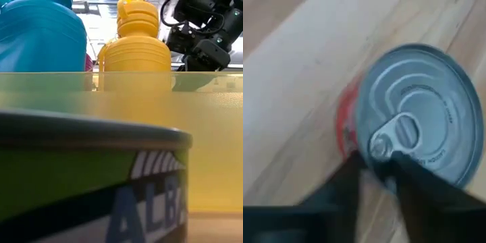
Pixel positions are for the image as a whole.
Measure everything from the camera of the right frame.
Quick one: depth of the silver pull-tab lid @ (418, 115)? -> about 4.4 inches
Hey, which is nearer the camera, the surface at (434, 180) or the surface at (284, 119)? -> the surface at (434, 180)
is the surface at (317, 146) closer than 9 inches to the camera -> yes
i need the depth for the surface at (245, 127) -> about 4.1 inches
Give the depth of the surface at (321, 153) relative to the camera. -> about 4.6 inches
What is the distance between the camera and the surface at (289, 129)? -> about 4.4 inches
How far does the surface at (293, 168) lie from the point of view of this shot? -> about 4.4 inches
